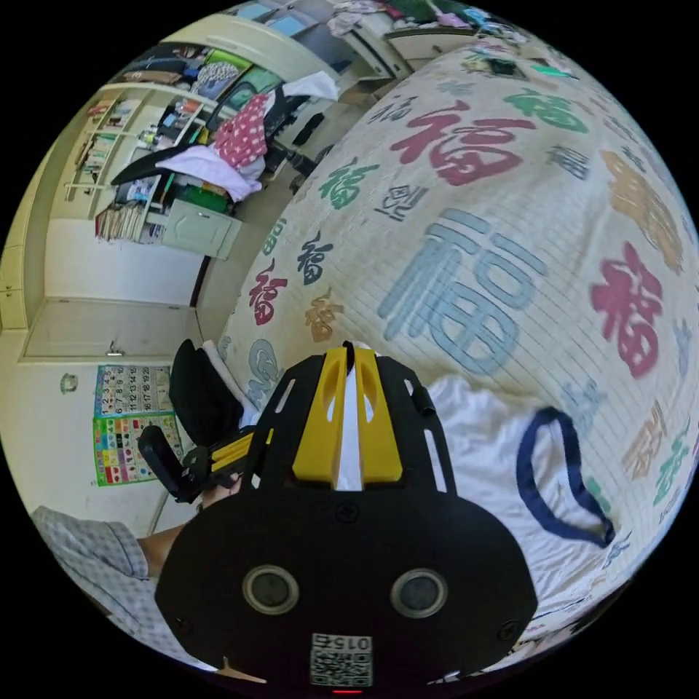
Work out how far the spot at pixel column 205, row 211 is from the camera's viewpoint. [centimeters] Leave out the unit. 107
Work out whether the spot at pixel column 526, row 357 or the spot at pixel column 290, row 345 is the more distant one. spot at pixel column 290, row 345
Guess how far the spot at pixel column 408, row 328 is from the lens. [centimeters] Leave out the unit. 19
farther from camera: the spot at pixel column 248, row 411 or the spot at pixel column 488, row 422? spot at pixel column 248, row 411
